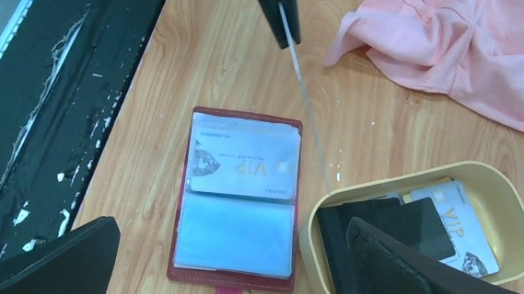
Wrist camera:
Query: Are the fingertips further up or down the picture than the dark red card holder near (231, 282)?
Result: up
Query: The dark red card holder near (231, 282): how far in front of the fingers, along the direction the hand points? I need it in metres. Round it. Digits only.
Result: 0.06
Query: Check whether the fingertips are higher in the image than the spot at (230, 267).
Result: yes
